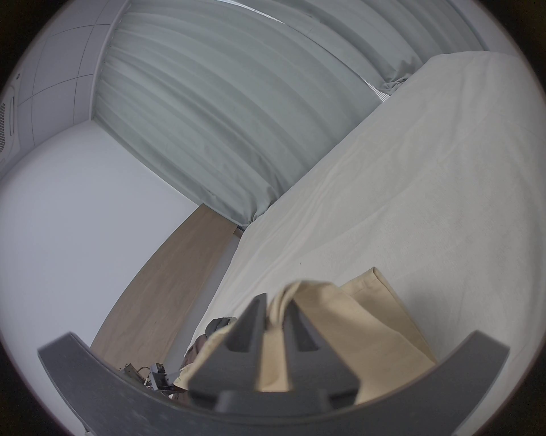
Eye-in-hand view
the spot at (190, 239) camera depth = 102.0 centimetres
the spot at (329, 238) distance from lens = 34.5 centimetres
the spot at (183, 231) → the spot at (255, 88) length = 109.7 centimetres
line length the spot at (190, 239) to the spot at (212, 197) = 43.0 centimetres
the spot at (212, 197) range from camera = 125.6 centimetres
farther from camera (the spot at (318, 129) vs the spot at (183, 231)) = The spot at (183, 231)
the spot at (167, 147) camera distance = 100.8 centimetres
